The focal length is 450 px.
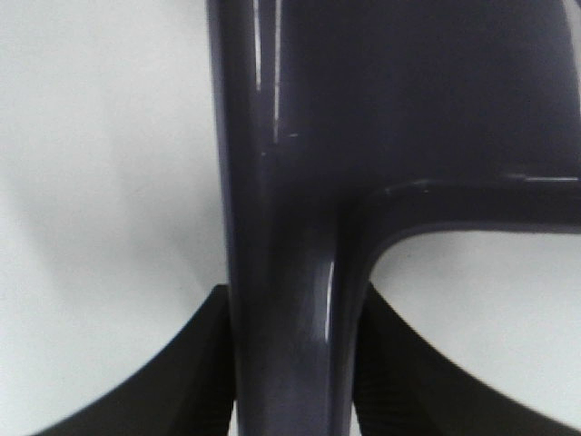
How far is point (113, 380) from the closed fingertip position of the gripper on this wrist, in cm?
7.5

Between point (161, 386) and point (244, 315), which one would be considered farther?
point (244, 315)

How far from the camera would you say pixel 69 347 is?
5.93 inches

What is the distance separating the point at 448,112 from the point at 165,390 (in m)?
0.091

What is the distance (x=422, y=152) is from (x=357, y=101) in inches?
0.88

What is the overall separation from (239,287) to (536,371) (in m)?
0.091

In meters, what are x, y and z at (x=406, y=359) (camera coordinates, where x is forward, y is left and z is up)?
(0.081, -0.021, -0.029)

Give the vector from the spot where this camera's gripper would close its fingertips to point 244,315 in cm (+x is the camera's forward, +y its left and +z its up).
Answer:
(1.3, 1.3, -0.3)

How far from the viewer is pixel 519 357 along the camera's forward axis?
13.2 cm

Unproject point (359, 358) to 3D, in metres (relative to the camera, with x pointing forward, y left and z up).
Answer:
(0.104, -0.016, -0.037)

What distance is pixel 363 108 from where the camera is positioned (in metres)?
0.116

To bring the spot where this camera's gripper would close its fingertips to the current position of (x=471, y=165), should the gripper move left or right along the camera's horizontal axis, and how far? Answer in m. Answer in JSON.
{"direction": "right", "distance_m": 0.049}

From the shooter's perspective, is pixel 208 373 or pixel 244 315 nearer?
pixel 208 373

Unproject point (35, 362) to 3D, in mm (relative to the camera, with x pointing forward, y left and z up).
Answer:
(155, 86, -56)

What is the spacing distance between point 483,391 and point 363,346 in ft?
0.104

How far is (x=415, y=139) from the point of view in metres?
0.118

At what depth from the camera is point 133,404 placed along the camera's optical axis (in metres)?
0.067

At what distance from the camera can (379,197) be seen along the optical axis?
0.124m

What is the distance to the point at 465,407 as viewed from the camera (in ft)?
0.215

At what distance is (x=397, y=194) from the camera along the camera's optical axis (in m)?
0.123

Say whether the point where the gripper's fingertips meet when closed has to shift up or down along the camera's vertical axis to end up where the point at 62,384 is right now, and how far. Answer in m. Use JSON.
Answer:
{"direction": "down", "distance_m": 0.033}

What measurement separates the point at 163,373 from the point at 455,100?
0.302ft

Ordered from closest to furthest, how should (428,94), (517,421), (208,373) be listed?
1. (517,421)
2. (208,373)
3. (428,94)

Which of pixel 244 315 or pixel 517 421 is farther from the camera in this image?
pixel 244 315

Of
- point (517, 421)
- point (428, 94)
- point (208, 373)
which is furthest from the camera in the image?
point (428, 94)

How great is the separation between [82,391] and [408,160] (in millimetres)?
136

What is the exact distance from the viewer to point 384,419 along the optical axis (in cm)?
8.5
